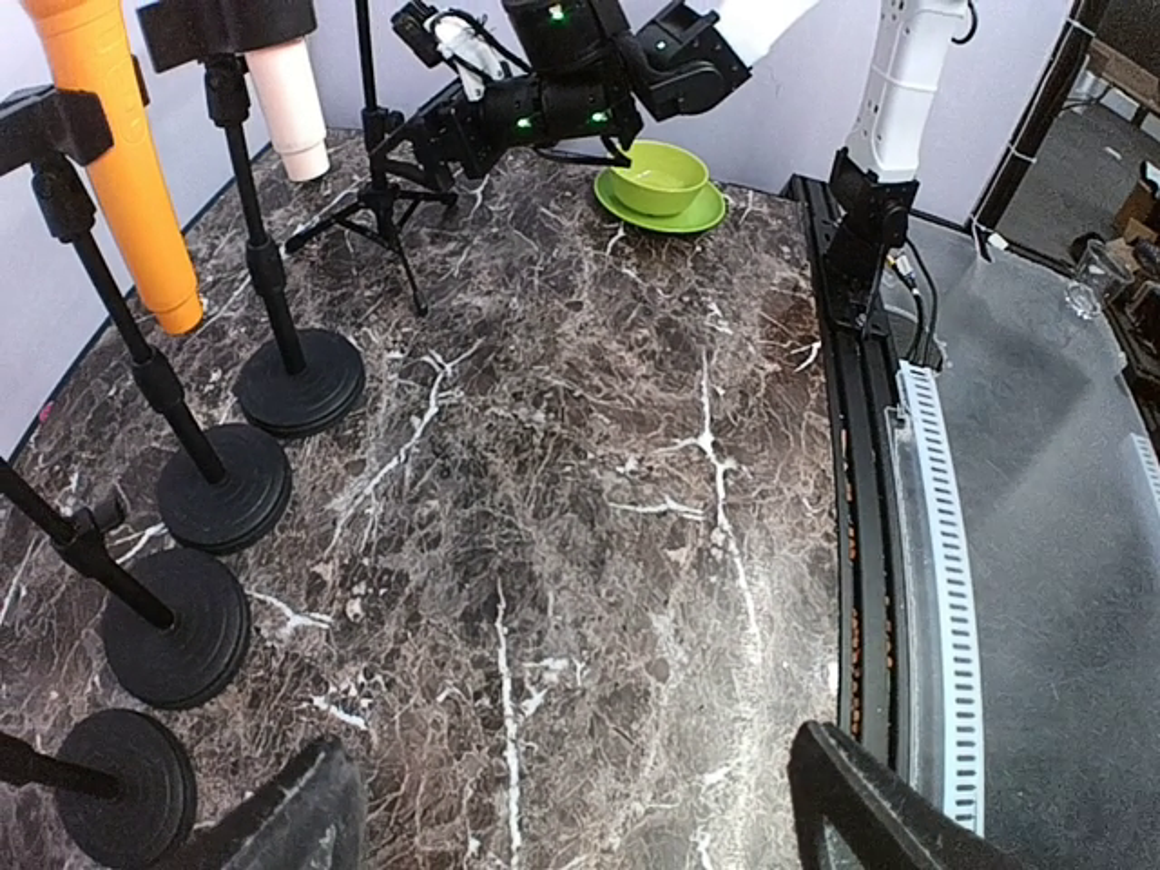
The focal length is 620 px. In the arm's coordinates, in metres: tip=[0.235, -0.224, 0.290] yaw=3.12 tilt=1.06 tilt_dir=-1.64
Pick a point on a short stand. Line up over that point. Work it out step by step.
Short stand: pixel (122, 780)
Where the gripper would land: (532, 819)
Error right in the picture ≈ -0.256 m
Error up in the picture ≈ -0.015 m (measured in the arm's xy plane; from this camera angle, the point appears above the landing spot)
Picture right, in the arm's axes = (cos(yaw), sin(yaw)) = (cos(3.12), sin(3.12)) = (-1.000, 0.022)
Picture up, in the arm's axes = (-sin(yaw), cos(yaw)) = (-0.022, -1.000)
Move = error right · picture right + error up · picture up = -0.256 · (-1.000, 0.022) + (-0.015) · (-0.022, -1.000) = (0.256, 0.009) m
New position = tip + move = (0.235, -0.224) + (0.256, 0.009) = (0.491, -0.215) m
Distance to move = √(0.256² + 0.009²) = 0.256 m
Lined up before moving (within 0.02 m)? 0.256 ≥ 0.02, so no
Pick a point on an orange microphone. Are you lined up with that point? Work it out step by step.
Orange microphone: pixel (167, 272)
Where the gripper would land: (532, 819)
Error right in the picture ≈ -0.188 m
Error up in the picture ≈ 0.201 m
Picture right, in the arm's axes = (cos(yaw), sin(yaw)) = (cos(3.12), sin(3.12)) = (-1.000, 0.022)
Picture up, in the arm's axes = (-sin(yaw), cos(yaw)) = (-0.022, -1.000)
Move = error right · picture right + error up · picture up = -0.188 · (-1.000, 0.022) + 0.201 · (-0.022, -1.000) = (0.184, -0.205) m
New position = tip + move = (0.235, -0.224) + (0.184, -0.205) = (0.419, -0.429) m
Distance to move = √(0.184² + (-0.205)²) = 0.275 m
Lined up (within 0.02 m)? 0.275 ≥ 0.02, so no
